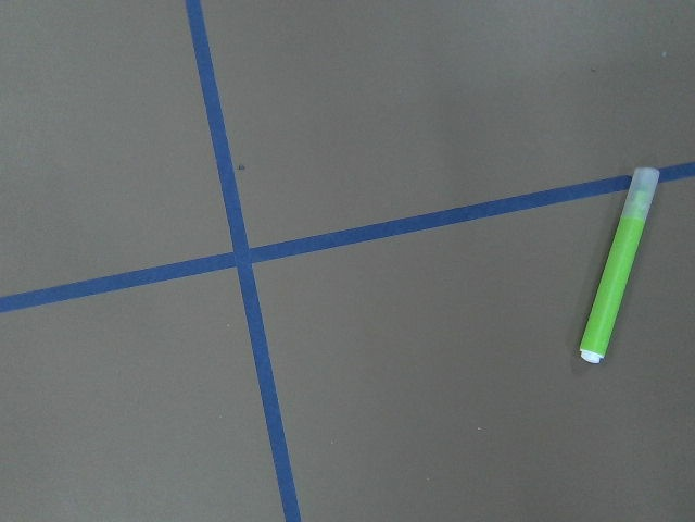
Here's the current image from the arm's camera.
> Compute the depth of the surface at column 21, row 473 in camera coordinates.
Measured from the camera, the surface at column 21, row 473 is 326mm away.
> How far is the surface at column 187, row 57 from where the picture was taken?
In this image, the depth of the surface at column 187, row 57 is roughly 339mm.
> does the surface at column 99, row 48 sit further than 200mm away from the lens
yes
> How far does the surface at column 88, row 28 lie from the point of view of this shot?
The camera is separated from the surface at column 88, row 28 by 338mm.
